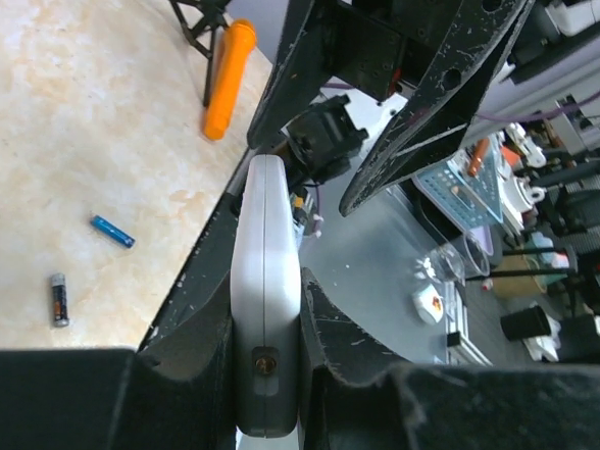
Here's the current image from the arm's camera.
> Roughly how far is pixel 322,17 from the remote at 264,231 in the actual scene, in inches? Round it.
6in
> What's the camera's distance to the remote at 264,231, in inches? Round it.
5in
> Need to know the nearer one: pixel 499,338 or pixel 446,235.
pixel 446,235
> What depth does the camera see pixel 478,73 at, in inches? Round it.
8in
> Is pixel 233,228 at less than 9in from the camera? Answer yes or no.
no
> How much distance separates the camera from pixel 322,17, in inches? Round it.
9in
